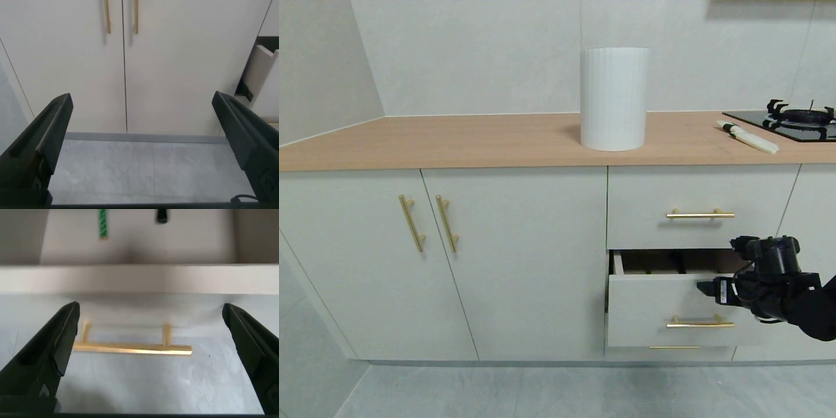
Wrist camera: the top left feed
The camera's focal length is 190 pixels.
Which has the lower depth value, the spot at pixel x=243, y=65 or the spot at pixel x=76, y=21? The spot at pixel x=76, y=21 sits closer.
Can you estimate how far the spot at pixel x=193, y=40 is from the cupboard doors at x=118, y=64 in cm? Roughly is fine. Best guess: 25 centimetres.
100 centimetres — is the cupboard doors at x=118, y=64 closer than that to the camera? yep
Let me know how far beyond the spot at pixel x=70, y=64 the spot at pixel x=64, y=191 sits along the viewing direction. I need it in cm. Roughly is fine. Around 12 centimetres, I think.
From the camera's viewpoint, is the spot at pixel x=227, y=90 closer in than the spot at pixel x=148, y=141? yep
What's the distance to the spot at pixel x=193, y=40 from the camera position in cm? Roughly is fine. That's 59 centimetres.
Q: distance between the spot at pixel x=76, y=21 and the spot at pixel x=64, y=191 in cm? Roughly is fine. About 66 centimetres apart.
